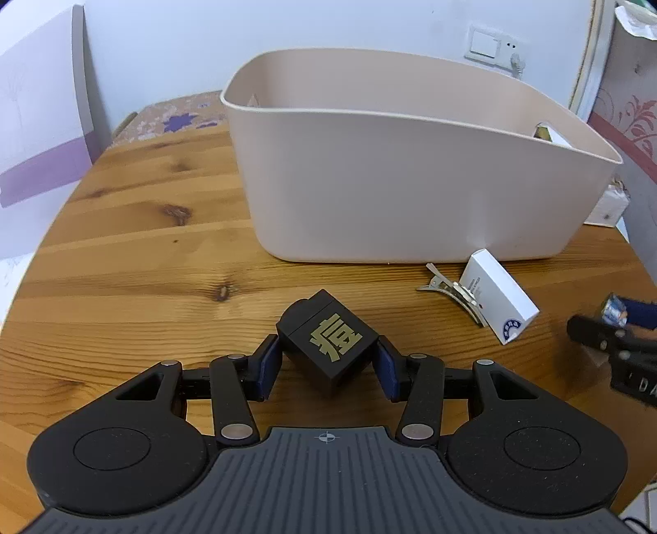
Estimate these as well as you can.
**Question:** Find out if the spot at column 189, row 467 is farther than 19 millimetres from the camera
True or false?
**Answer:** True

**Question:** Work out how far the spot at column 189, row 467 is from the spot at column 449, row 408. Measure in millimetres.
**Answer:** Approx. 147 millimetres

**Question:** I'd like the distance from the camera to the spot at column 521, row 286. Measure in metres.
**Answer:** Approx. 0.210 metres

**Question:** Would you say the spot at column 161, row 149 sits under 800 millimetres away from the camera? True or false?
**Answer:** True

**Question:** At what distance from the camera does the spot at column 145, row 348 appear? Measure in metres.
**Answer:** Approx. 0.171 metres

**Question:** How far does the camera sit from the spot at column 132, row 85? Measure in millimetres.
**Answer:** Approx. 448 millimetres

